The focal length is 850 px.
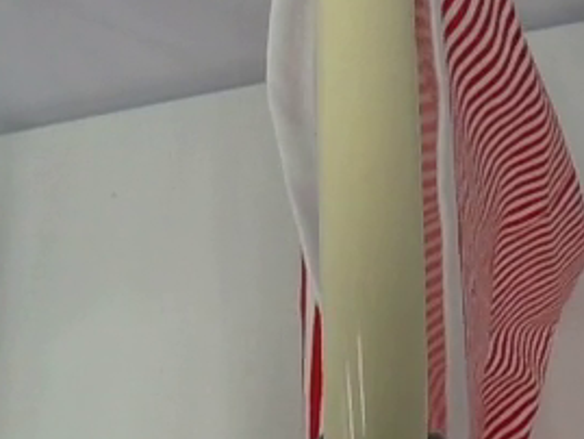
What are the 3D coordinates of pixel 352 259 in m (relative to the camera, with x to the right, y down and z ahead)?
(0.007, 0.005, 0.097)

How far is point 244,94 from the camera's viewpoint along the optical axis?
700 mm

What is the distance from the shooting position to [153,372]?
63.5 cm

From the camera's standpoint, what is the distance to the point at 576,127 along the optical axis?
0.603m

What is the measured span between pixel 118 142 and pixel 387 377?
0.647 metres

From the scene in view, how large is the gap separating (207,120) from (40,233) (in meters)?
0.161

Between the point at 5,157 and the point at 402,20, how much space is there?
2.262ft

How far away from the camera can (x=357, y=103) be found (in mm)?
102

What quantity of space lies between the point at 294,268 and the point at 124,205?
6.04 inches

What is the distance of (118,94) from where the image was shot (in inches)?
28.35

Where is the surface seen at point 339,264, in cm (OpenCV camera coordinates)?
(0.6, 0.5, 9.8)

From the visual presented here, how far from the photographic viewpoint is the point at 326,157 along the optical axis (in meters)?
0.102

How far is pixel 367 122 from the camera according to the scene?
0.331 feet

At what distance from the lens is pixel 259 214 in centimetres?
65.6

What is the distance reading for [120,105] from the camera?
0.732m

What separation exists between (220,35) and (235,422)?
282mm

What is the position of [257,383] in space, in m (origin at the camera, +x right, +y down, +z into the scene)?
(-0.024, 0.117, 0.607)
